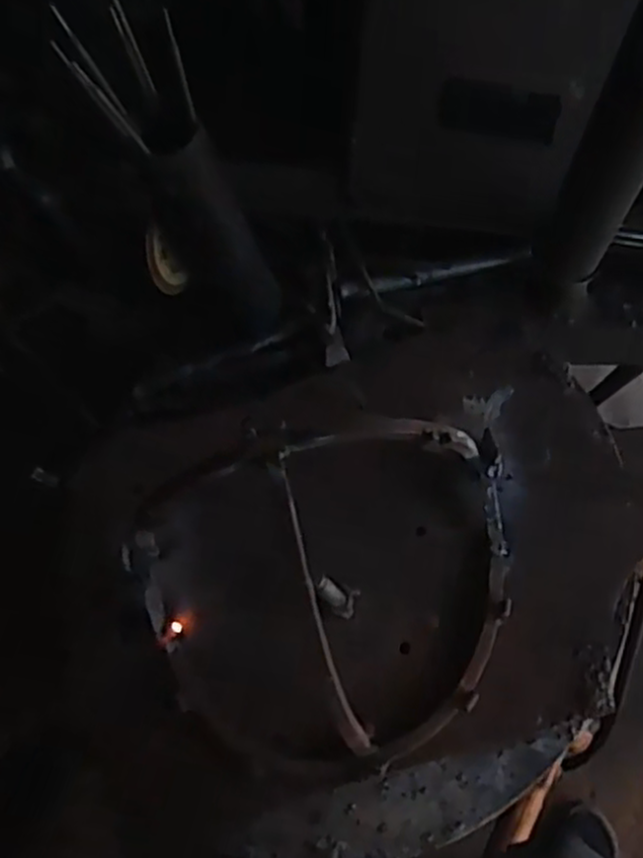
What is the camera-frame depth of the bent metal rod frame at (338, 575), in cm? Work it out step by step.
Edges: (121, 553), (507, 553)
True span across the line of sight: about 23.1 cm
Span in the image = 507 - 121 = 386 px
Focal length: about 750 px
Depth = focal length * true span / span in the image = 750 * 23.1 / 386 = 44.9 cm
